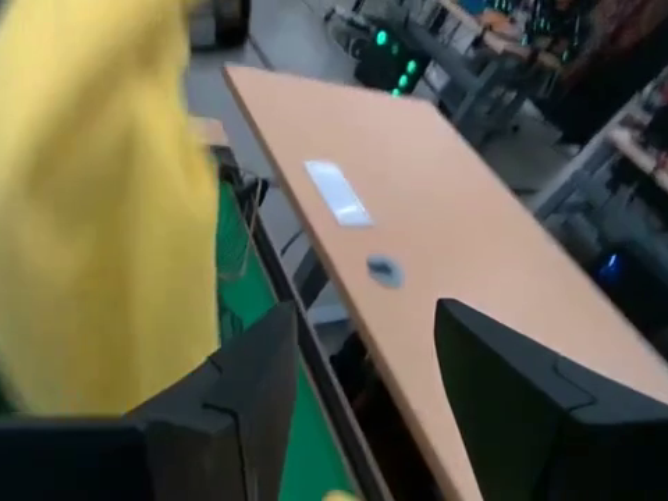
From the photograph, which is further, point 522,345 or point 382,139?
point 382,139

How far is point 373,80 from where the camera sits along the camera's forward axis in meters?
3.623

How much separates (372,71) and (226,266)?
10.812 feet

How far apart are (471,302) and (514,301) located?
13.0 cm

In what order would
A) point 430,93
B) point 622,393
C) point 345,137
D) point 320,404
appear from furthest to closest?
point 430,93, point 345,137, point 320,404, point 622,393

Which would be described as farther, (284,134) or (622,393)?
(284,134)

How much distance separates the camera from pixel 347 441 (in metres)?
0.576

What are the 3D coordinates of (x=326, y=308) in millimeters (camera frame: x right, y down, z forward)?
(-30, 215, 1695)

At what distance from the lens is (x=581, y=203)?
3.046 meters

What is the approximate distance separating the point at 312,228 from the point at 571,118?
3.998 meters

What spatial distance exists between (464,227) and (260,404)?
105.7 cm

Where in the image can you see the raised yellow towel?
[85, 209]

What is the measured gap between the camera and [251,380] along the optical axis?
6.7 centimetres

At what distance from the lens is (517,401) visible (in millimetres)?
70

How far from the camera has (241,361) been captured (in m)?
0.073

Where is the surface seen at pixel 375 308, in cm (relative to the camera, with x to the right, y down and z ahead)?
(6.7, 9.5, 75.3)

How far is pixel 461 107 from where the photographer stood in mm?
3473

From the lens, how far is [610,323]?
105.9cm
